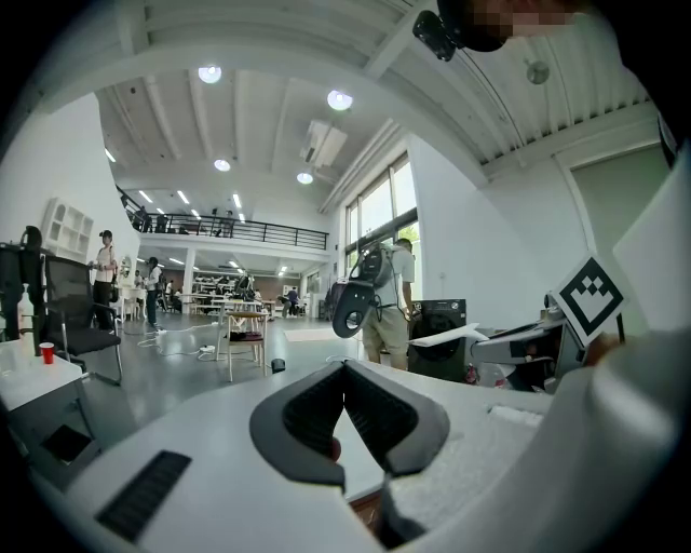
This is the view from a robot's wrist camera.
Is point column 320, row 132 set back farther from the camera than point column 330, row 261?
=> No.
What is the distance between the camera and point column 450, row 152, in m? Round it. Just the number.
=> 1.3
nearer the camera? point column 283, row 152 or point column 394, row 252
=> point column 394, row 252
From the camera, how far is point column 343, row 149, in m? Round it. Just the number.
=> 4.4
